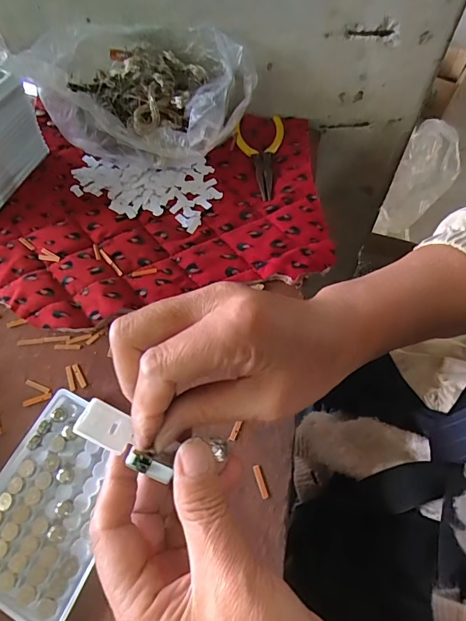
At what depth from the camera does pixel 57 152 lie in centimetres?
42.9

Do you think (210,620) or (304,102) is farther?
(304,102)

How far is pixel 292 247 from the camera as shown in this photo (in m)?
0.367

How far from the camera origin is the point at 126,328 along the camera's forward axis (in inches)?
7.54

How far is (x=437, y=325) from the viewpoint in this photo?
0.913 ft

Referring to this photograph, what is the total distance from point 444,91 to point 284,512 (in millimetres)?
1531

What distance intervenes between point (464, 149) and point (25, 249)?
1512mm

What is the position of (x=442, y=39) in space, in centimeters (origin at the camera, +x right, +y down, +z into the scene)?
(18.9, -24.4, 35.9)

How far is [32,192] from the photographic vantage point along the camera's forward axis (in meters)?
0.408

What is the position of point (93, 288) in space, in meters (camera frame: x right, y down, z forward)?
(-0.118, -0.019, 0.346)

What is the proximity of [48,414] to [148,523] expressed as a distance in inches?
5.38

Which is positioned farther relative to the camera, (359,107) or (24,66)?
(359,107)

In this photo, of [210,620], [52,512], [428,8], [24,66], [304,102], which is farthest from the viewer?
[304,102]

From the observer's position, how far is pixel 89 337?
1.123ft

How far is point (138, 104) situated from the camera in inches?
14.86

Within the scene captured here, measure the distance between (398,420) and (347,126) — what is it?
1.046 feet

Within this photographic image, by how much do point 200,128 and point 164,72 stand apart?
0.070 metres

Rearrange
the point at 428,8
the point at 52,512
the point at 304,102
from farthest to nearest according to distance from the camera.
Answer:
the point at 304,102, the point at 428,8, the point at 52,512

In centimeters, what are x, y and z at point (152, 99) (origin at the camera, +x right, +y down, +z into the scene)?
(-7.5, -19.6, 37.6)

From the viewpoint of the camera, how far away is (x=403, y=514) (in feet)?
0.982

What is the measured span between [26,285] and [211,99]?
0.762 feet

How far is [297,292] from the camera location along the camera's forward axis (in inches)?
14.07

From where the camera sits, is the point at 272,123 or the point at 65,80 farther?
the point at 272,123
